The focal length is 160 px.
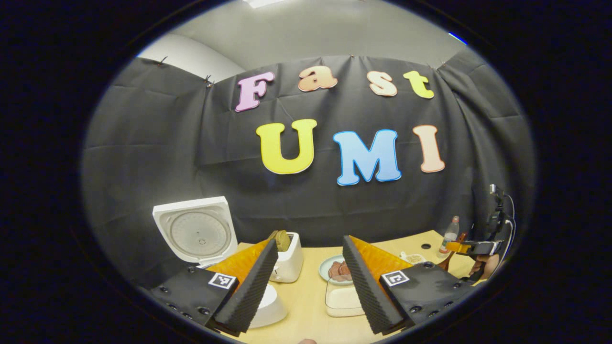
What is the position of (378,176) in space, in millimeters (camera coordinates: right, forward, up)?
(402, 785, -14)

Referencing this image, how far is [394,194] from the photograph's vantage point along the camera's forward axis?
0.767 meters

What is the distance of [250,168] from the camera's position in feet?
2.966

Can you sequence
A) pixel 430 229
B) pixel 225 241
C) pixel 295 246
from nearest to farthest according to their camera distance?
pixel 225 241, pixel 295 246, pixel 430 229

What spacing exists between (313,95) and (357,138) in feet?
1.359

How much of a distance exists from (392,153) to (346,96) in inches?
18.79

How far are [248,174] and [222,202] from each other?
518 mm

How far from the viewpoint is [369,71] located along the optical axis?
28.88 inches

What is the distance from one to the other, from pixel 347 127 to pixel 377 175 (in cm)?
35.0

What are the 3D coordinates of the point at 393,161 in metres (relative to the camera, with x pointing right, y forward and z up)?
(0.493, 0.760, 0.084)

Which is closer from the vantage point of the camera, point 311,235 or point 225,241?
point 225,241

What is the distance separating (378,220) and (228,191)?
980 millimetres

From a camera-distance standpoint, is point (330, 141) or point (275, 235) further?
point (330, 141)

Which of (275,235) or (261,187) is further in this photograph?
(261,187)

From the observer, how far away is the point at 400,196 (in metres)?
0.759

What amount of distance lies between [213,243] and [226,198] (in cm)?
57.4

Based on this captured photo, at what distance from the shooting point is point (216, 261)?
15.89 inches

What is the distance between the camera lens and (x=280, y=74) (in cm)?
87.6

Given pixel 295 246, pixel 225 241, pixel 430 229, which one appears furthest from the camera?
pixel 430 229

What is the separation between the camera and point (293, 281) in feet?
1.607

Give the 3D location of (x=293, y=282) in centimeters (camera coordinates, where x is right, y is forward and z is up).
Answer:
(-5.6, 49.6, -52.3)

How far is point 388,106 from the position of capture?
747mm

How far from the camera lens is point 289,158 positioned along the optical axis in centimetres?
88.8
